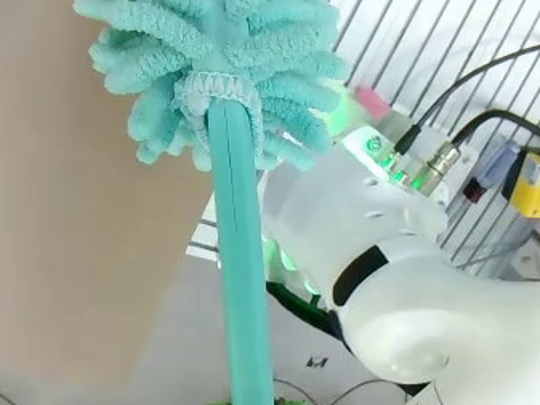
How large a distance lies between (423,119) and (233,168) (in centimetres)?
48.9

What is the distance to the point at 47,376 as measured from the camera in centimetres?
49.2

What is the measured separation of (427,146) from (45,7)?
40.5 cm

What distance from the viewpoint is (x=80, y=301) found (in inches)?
18.14

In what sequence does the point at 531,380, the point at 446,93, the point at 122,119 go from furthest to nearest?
the point at 446,93
the point at 122,119
the point at 531,380

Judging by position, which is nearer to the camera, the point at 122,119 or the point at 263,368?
the point at 263,368

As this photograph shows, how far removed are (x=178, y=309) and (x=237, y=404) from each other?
1502 millimetres

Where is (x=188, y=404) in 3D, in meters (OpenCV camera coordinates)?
(-0.258, 0.645, 1.773)

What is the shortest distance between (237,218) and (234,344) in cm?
2.8

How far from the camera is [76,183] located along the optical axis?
1.339ft

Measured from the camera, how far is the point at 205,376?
1.737 meters

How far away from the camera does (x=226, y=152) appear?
0.133m

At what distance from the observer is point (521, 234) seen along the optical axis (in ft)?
2.420

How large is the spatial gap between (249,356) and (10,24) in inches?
12.15

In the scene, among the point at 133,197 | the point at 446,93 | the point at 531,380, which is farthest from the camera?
the point at 446,93

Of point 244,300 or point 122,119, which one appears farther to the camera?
point 122,119

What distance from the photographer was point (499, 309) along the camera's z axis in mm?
350

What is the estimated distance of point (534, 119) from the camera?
0.654 metres

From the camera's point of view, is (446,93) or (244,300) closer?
(244,300)

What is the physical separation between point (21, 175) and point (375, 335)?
0.282 meters

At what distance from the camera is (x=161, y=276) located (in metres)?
0.471

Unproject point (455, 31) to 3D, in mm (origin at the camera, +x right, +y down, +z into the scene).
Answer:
(196, -183, 578)

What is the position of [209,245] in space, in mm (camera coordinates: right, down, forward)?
(-64, 45, 613)
